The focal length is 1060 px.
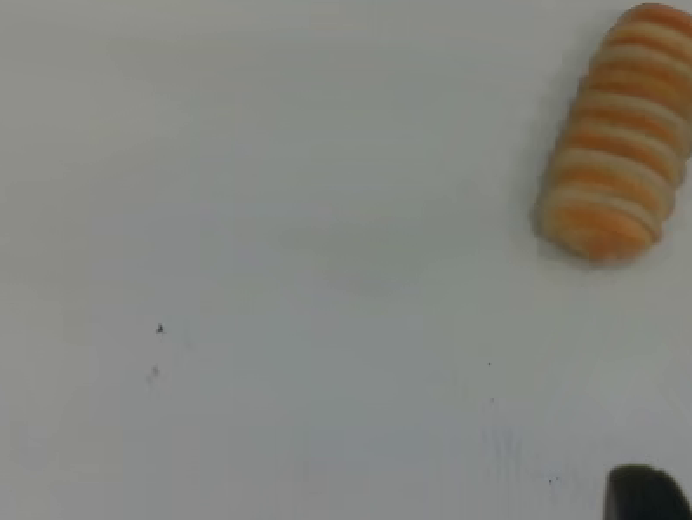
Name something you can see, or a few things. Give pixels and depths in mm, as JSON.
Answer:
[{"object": "bread", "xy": [628, 131], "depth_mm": 506}]

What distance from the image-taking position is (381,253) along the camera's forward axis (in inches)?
20.45

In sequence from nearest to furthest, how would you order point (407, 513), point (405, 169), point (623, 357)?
point (407, 513) → point (623, 357) → point (405, 169)

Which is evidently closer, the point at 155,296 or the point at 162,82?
the point at 155,296

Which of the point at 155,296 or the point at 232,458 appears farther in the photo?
the point at 155,296

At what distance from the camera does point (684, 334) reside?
506 millimetres

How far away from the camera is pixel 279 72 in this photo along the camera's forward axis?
1.837 feet

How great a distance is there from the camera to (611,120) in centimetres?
51.3

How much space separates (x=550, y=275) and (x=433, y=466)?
0.11 m

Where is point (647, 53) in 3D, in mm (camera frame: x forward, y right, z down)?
(528, 151, -104)

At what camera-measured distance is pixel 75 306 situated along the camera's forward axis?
504 mm

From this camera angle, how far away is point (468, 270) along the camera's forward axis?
0.52 metres

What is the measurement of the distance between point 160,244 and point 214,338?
0.06 metres

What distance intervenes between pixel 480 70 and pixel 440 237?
0.10 m

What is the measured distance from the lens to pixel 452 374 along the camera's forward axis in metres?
0.49

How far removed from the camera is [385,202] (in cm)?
53.1

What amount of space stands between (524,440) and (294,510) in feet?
0.36

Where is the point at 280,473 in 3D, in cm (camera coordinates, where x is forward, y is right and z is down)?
(47.4, -2.9, 9.5)
